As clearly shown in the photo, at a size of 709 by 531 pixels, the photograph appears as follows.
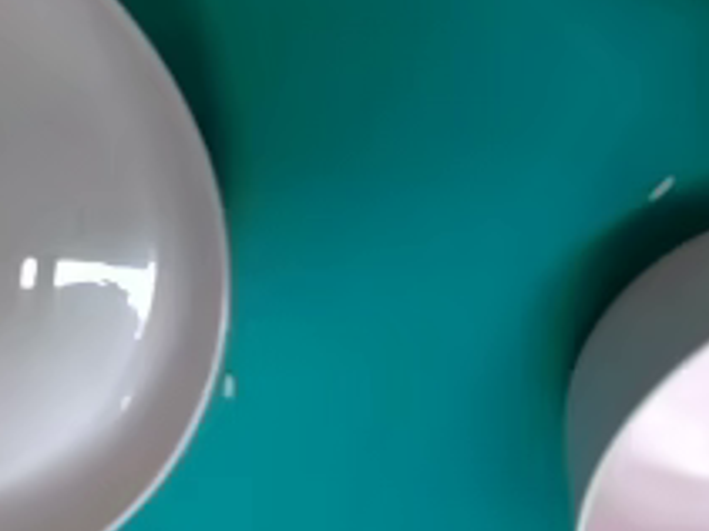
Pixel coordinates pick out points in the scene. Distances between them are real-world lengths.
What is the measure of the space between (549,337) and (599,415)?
1.11 inches

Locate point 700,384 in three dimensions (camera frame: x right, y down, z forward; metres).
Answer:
(0.084, 0.028, 0.272)

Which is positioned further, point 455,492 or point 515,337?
point 455,492

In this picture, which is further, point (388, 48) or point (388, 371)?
point (388, 371)

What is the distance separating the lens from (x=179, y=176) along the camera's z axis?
0.723 feet

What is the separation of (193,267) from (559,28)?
90 mm

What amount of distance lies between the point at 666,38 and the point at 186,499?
15.6 cm

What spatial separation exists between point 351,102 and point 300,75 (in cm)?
1.2

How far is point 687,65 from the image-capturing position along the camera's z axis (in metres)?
0.229

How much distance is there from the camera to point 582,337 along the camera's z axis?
0.261 metres

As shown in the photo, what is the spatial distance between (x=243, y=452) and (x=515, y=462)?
6.8 cm

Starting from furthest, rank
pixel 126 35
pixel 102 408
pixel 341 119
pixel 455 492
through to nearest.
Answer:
pixel 455 492
pixel 102 408
pixel 341 119
pixel 126 35

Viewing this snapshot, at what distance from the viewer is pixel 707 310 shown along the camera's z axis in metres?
0.221

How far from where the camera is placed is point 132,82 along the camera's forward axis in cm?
21.2

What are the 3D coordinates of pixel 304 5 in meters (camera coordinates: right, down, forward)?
(-0.010, -0.052, 0.213)

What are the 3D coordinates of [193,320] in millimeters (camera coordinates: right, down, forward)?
(-35, 12, 234)

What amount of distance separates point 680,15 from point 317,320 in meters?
0.102

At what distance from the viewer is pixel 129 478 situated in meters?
0.246

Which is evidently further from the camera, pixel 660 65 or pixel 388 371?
pixel 388 371

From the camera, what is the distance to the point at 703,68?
0.230m

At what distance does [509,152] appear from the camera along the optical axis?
23.4 cm

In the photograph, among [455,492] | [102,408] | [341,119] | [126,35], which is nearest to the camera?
[126,35]

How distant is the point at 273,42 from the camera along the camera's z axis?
216 millimetres
